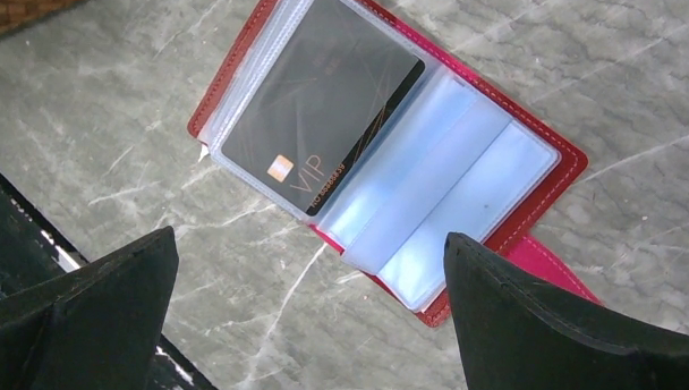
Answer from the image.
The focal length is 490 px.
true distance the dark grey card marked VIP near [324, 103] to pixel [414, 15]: 5.6 cm.
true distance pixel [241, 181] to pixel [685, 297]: 20.7 cm.
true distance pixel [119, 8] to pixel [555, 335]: 26.0 cm.
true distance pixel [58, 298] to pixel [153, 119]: 18.8 cm.
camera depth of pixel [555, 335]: 7.8 cm.
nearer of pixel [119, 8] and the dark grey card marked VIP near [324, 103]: The dark grey card marked VIP near [324, 103].
